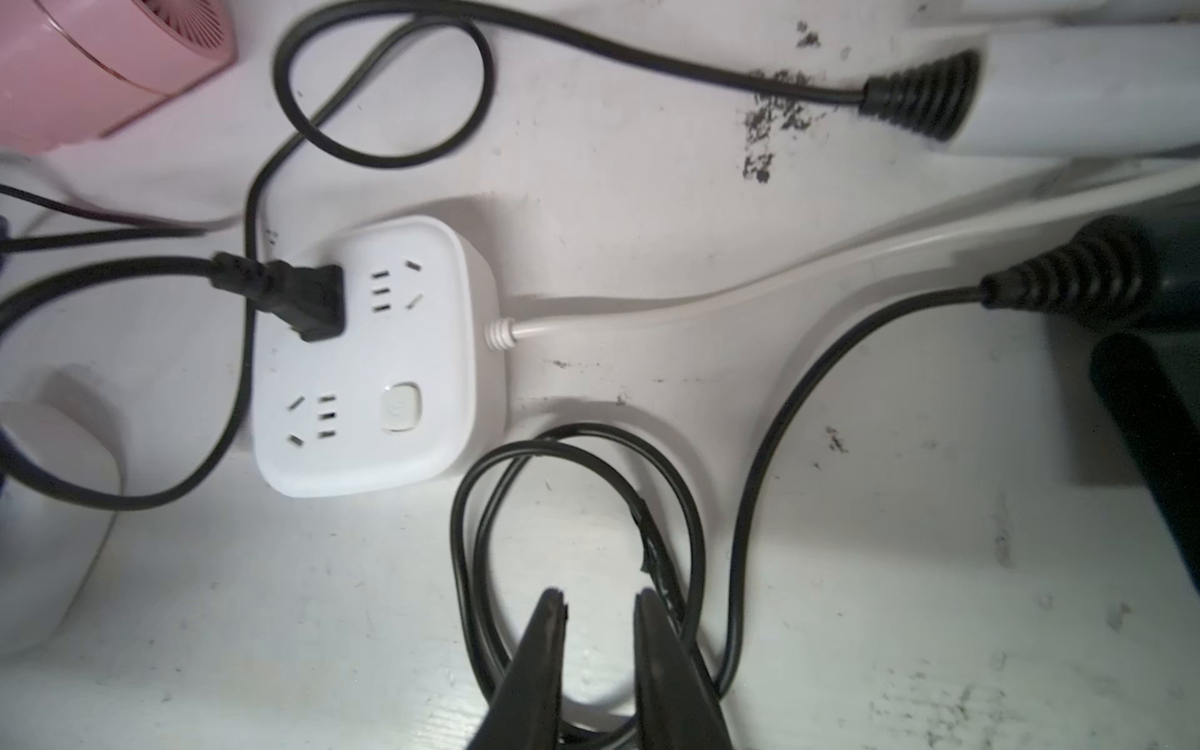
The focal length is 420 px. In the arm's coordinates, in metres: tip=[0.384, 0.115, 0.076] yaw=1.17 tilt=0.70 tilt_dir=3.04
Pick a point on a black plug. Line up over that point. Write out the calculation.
Black plug: at (302, 295)
Where the gripper would land: (639, 554)
Error right in the image ≈ -0.113 m
Error up in the image ≈ 0.084 m
Image right, in the arm's axes = (cos(yaw), sin(yaw)) = (cos(1.17), sin(1.17)) = (0.390, 0.921)
Image up, in the arm's axes = (-sin(yaw), cos(yaw)) = (-0.921, 0.390)
Move = error right · image right + error up · image up = -0.113 · (0.390, 0.921) + 0.084 · (-0.921, 0.390) = (-0.121, -0.071) m
Goal = tip + move = (0.384, 0.115) + (-0.121, -0.071) = (0.263, 0.044) m
Distance to move = √((-0.121)² + (-0.071)²) = 0.140 m
Already lined up (within 0.02 m)? 0.140 ≥ 0.02, so no
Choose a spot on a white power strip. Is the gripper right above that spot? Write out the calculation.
White power strip: at (381, 407)
Where the gripper would land: (639, 554)
Error right in the image ≈ -0.090 m
Error up in the image ≈ 0.048 m
Image right, in the arm's axes = (cos(yaw), sin(yaw)) = (cos(1.17), sin(1.17)) = (0.390, 0.921)
Image up, in the arm's axes = (-sin(yaw), cos(yaw)) = (-0.921, 0.390)
Move = error right · image right + error up · image up = -0.090 · (0.390, 0.921) + 0.048 · (-0.921, 0.390) = (-0.079, -0.064) m
Goal = tip + move = (0.384, 0.115) + (-0.079, -0.064) = (0.305, 0.051) m
Distance to move = √((-0.079)² + (-0.064)²) = 0.102 m
Lined up (within 0.02 m)? 0.102 ≥ 0.02, so no
